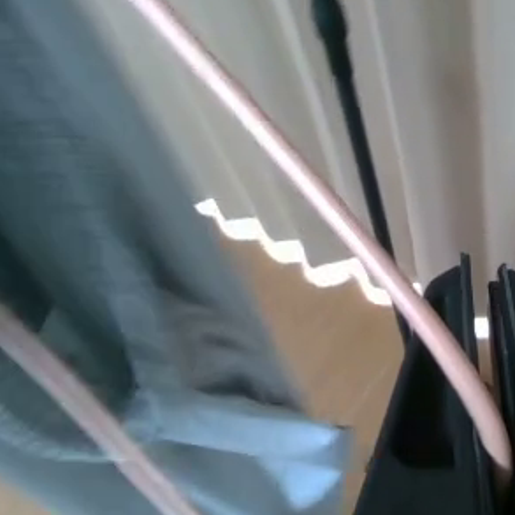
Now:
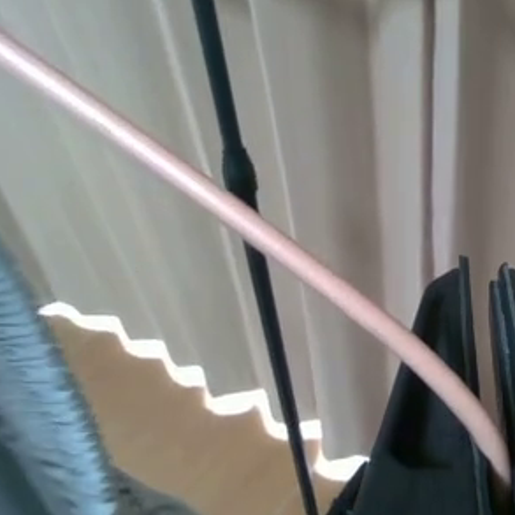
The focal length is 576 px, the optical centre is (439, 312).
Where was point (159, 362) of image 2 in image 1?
[257, 242]
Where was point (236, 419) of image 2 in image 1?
[336, 289]
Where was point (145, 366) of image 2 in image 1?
[244, 245]
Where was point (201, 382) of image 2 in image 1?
[300, 257]
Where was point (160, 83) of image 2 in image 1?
out of view
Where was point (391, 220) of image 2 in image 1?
[488, 66]
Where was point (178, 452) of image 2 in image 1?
[286, 321]
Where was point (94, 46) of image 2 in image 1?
out of view
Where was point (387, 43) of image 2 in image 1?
out of view
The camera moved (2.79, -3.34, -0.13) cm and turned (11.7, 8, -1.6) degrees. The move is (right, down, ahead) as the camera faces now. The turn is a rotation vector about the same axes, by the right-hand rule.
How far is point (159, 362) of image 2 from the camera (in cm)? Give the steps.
In image 1: (257, 242)
Lens distortion: small
With the camera's turn undone = (257, 242) rotated by (-11.7, -8, 1.6) degrees = (165, 353)
Disparity in y = 353 − 362 = -9 px, too small to triangulate
Depth ≈ 146.0 cm
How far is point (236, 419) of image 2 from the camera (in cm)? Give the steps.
In image 1: (336, 289)
Lens distortion: small
With the camera's turn undone = (336, 289) rotated by (-11.7, -8, 1.6) degrees = (247, 405)
Disparity in y = 405 − 419 = -14 px
Pixels from centre = 405 − 312 = 93 px
Depth = (focal length × move down − pixels from centre × move ahead) / disparity = (576 × (-3.34) − 93 × (-0.13)) / (-14) = (-1923.84 − (-12.09)) / (-14) = -1911.75 / (-14) = 136.6 cm
